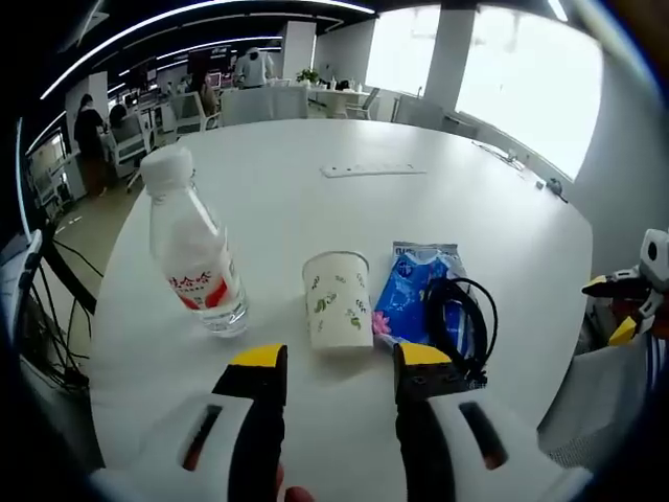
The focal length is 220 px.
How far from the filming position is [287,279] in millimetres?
250

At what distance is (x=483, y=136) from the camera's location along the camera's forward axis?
1970mm

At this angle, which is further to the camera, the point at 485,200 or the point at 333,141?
the point at 333,141

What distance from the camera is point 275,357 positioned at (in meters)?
0.093

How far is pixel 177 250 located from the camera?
10.3 cm

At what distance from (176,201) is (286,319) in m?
0.158

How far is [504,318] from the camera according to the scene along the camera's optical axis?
0.778 ft

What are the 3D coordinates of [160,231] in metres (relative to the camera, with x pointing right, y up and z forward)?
(-0.104, 0.011, 0.095)

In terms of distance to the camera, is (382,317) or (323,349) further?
(382,317)

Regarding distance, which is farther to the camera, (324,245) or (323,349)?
(324,245)

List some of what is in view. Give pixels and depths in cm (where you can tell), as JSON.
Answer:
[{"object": "coiled black cable", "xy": [461, 322]}, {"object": "white table", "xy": [345, 136], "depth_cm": 70.0}, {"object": "clear water bottle", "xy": [195, 251]}, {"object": "white power strip", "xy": [372, 168], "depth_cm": 50.6}, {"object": "paper cup", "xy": [339, 299], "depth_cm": 16.7}, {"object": "blue packet", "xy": [411, 293], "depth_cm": 23.4}]

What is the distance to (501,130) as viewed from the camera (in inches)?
68.93

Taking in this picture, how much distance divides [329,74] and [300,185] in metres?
6.044

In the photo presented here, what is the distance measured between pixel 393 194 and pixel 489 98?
2674 millimetres

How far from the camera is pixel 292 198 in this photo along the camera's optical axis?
1.225ft

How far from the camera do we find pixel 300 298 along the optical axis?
0.234 m

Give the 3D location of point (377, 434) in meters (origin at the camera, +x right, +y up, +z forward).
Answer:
(0.032, -0.160, 0.139)

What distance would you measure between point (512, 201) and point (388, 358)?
2.275ft
